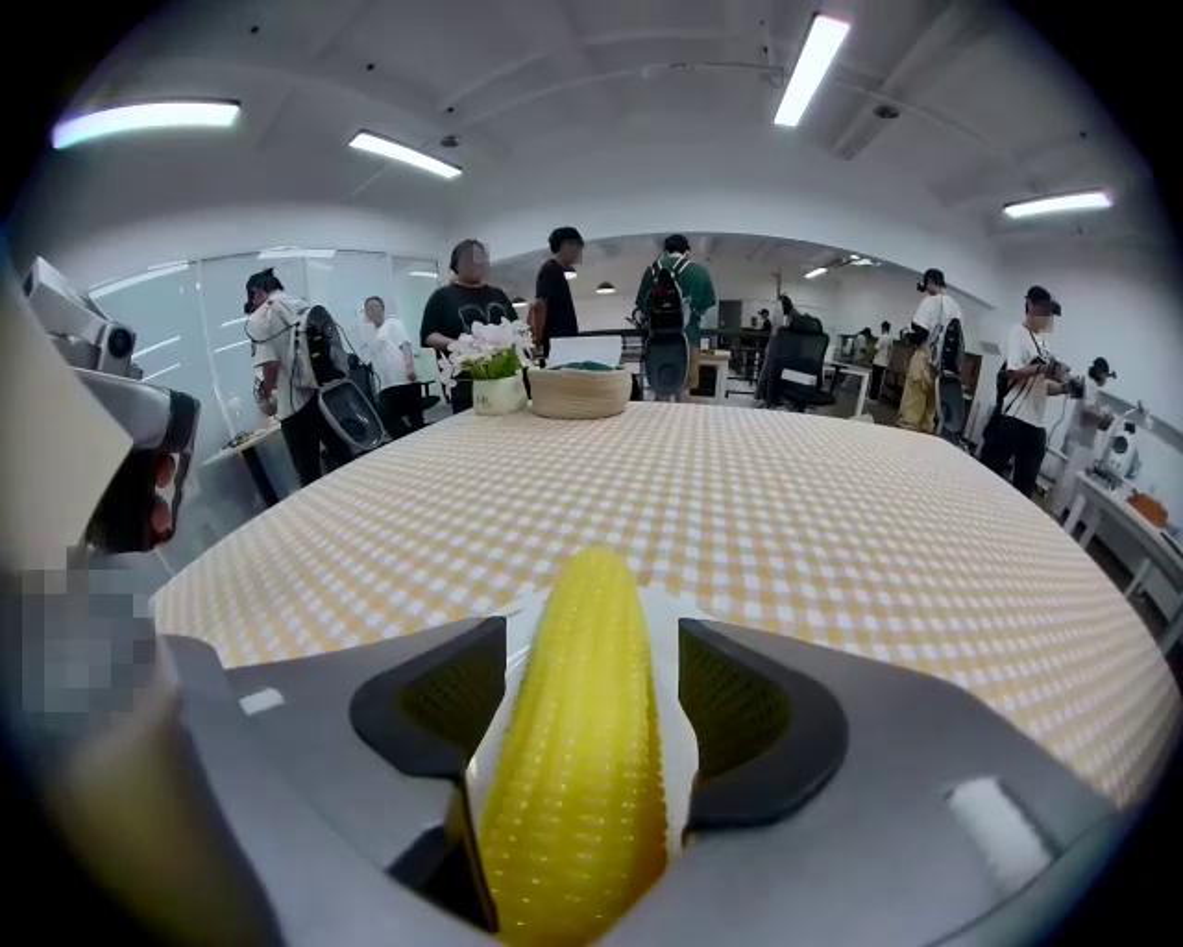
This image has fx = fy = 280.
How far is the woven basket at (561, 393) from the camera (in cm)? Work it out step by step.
Physical size: about 18.3 cm
Edges: (531, 393), (629, 393)
Size in pixels = 629 - 531 = 98 px
Distance = focal length * physical size / size in pixels = 280 * 18.3 / 98 = 52.3 cm
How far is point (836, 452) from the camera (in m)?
0.332
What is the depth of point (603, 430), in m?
0.436
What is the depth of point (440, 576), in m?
0.178
